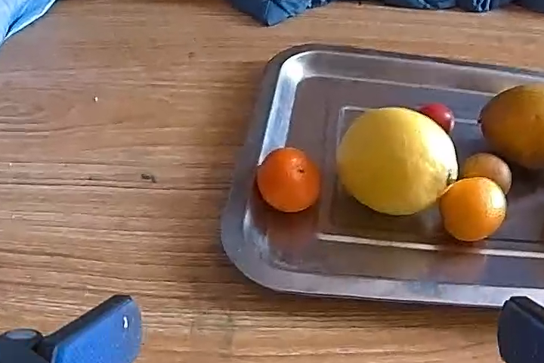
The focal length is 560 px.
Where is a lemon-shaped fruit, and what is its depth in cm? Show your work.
Location: (397, 161)
Edge pixels: (352, 122), (437, 198)
Span in pixels = √((437 − 352)² + (198 − 122)²) = 114 px
True span ≈ 5.8 cm
Distance = focal length × true span ÷ span in pixels = 560 × 5.8 ÷ 114 = 28.5 cm
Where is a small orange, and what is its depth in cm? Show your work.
Location: (287, 175)
Edge pixels: (265, 157), (312, 204)
Span in pixels = √((312 − 265)² + (204 − 157)²) = 66 px
True span ≈ 3.5 cm
Distance = focal length × true span ÷ span in pixels = 560 × 3.5 ÷ 66 = 29.7 cm
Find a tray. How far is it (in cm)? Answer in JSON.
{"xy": [329, 249], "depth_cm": 28.7}
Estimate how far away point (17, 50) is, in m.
0.40
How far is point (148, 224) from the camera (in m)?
0.29
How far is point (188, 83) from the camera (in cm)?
38.1
